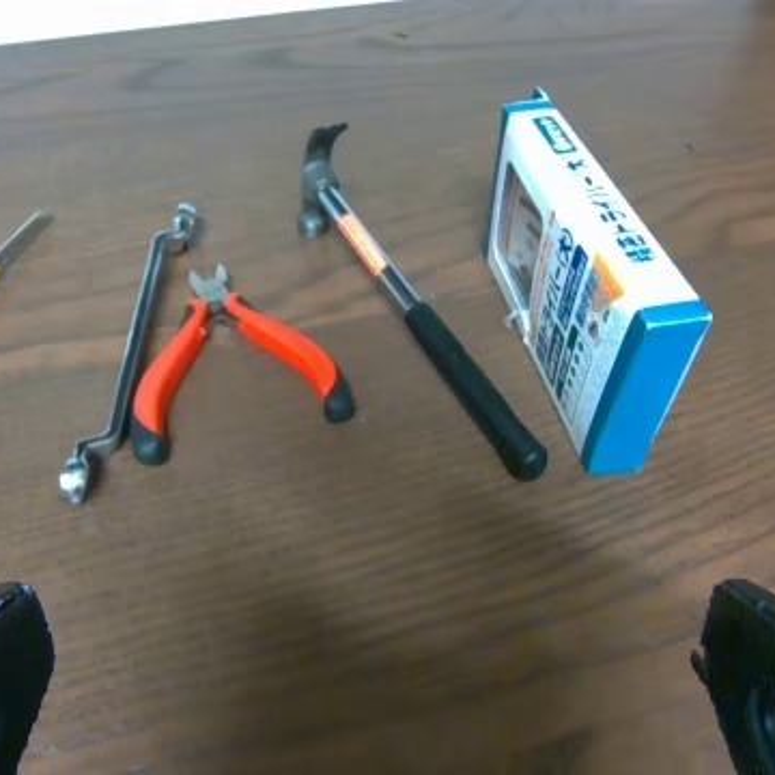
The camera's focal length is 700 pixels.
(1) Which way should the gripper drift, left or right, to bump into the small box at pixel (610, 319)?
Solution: right
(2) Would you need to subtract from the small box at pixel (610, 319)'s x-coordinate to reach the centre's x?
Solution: yes
